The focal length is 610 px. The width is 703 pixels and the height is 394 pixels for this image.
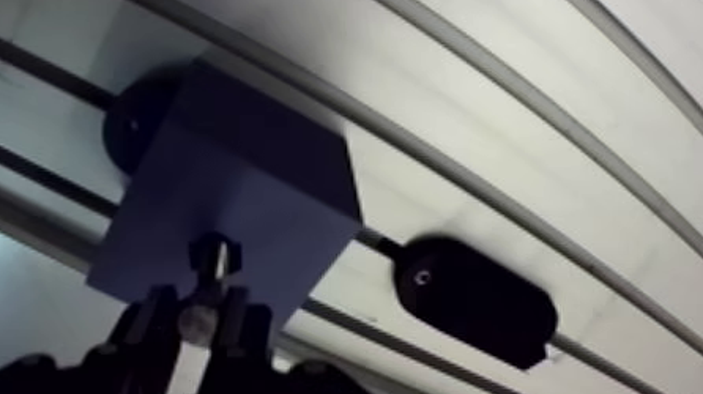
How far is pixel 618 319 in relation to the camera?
13.21 inches

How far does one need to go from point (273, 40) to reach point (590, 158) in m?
0.160

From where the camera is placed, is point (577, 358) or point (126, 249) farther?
point (577, 358)

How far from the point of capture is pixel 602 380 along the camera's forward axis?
362 millimetres

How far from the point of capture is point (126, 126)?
0.782ft

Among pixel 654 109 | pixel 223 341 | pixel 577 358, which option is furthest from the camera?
pixel 577 358

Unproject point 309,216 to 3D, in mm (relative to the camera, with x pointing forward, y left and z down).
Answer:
(201, 14, 7)

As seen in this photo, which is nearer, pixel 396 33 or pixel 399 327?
pixel 396 33

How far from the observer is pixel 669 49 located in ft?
0.834

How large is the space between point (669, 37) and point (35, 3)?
28.2 cm

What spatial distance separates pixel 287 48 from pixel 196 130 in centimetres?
7.1

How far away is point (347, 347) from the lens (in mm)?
327

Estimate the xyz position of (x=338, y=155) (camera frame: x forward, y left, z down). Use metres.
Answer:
(0.242, 0.005, -0.017)

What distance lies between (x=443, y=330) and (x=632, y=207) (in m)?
0.121

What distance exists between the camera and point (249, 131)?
21.0cm

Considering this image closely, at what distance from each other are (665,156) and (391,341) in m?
0.182

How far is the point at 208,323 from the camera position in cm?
16.6

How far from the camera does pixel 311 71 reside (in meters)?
0.251

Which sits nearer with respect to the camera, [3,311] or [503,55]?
[503,55]

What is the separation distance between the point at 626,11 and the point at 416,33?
99mm

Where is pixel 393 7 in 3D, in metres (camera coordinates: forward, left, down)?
(0.245, -0.018, -0.080)

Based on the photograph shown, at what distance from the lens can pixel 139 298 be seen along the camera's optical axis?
0.211 metres

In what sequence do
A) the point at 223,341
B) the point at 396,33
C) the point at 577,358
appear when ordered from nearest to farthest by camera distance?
the point at 223,341, the point at 396,33, the point at 577,358
